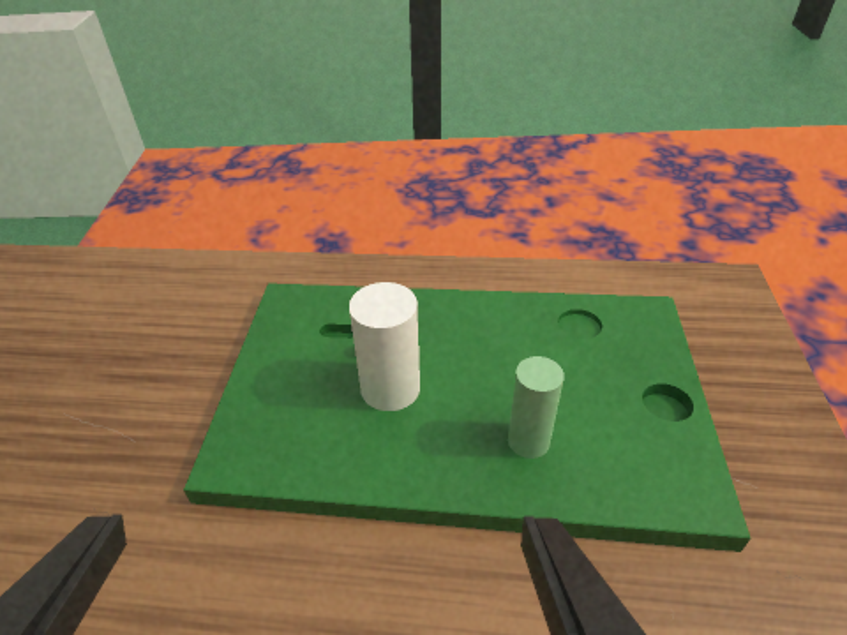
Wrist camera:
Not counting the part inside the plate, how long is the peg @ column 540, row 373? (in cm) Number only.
4
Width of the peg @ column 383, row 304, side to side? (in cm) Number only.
3
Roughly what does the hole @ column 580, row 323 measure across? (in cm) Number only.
2
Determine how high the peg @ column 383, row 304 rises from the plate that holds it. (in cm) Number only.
5
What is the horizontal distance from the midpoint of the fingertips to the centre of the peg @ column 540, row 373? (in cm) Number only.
11
